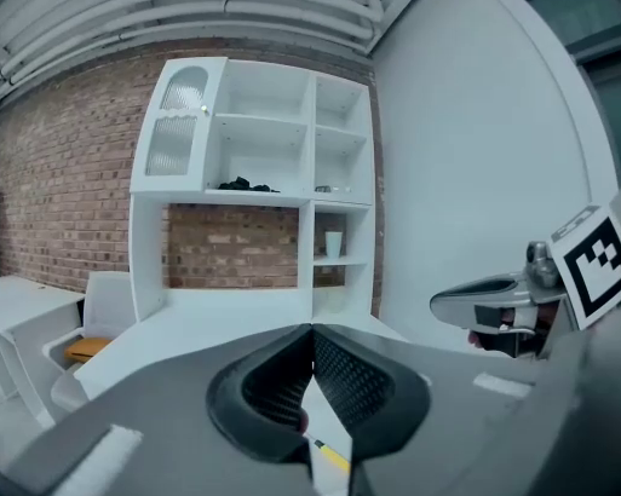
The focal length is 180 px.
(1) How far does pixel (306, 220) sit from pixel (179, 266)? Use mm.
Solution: ~725 millimetres.
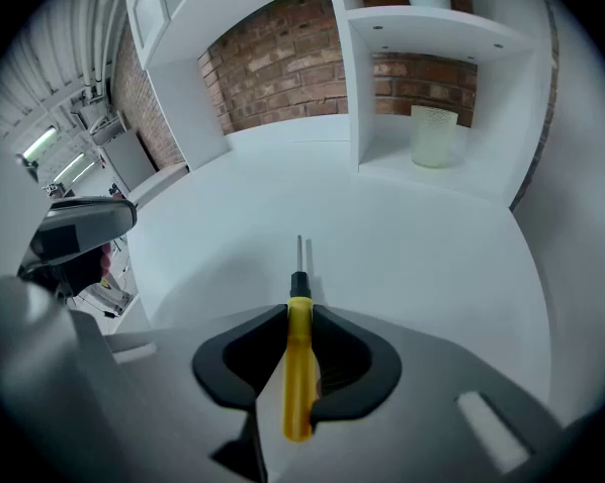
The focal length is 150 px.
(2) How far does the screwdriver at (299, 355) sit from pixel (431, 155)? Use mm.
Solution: ~326 millimetres.
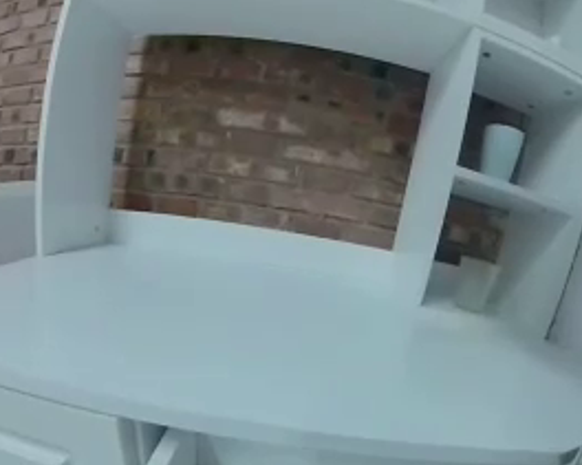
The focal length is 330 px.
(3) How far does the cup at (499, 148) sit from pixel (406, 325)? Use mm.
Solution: ~412 millimetres.
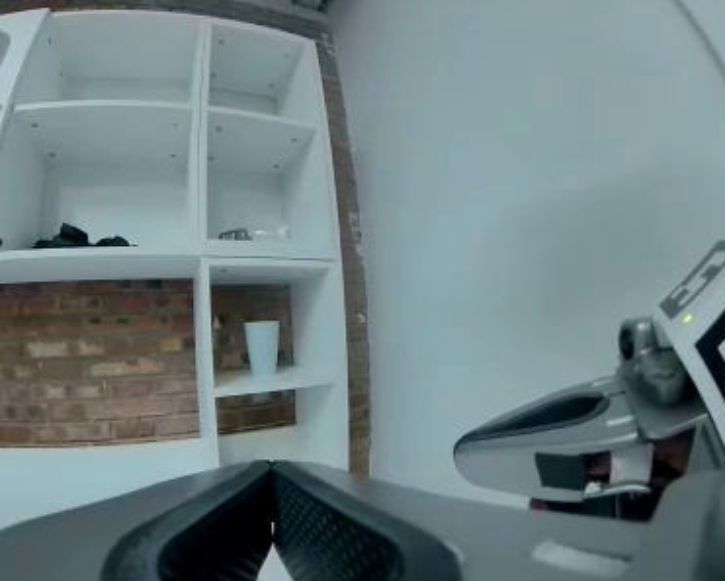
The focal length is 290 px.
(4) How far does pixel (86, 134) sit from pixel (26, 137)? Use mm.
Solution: ~143 millimetres.
